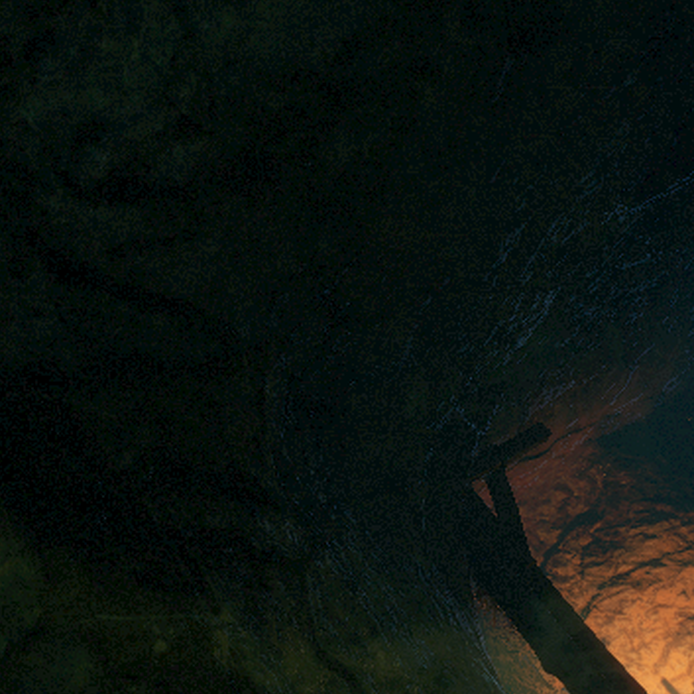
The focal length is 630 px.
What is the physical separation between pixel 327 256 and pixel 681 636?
8.83m

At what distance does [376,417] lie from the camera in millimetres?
5398

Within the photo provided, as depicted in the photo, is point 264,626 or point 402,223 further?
point 402,223

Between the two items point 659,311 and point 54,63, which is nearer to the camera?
point 54,63

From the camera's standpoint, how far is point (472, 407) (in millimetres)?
6478

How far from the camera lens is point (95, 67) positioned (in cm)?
307

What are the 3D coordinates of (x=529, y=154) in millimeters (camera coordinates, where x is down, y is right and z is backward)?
(-1237, 1202, -4561)

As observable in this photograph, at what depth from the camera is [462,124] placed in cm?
400

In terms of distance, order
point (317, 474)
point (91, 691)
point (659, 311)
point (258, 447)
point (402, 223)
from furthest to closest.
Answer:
1. point (659, 311)
2. point (317, 474)
3. point (402, 223)
4. point (258, 447)
5. point (91, 691)

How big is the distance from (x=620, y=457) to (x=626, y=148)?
6288mm

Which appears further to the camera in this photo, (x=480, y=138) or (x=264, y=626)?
(x=480, y=138)

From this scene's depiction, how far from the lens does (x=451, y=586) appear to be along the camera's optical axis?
566 cm

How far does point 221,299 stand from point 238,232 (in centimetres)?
44

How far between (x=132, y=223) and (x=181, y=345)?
0.88m

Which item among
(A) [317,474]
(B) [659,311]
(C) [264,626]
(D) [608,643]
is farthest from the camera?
(D) [608,643]

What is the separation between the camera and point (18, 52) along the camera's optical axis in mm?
3129

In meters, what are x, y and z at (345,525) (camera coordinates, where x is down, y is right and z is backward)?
(1.44, -0.02, -4.85)

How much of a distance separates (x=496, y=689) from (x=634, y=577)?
6292mm

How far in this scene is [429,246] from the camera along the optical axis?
456 cm

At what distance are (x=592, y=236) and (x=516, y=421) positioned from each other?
2648 millimetres

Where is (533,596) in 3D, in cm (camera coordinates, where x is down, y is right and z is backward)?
(236, 174, -571)

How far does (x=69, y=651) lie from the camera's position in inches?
89.1

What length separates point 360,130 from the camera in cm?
361
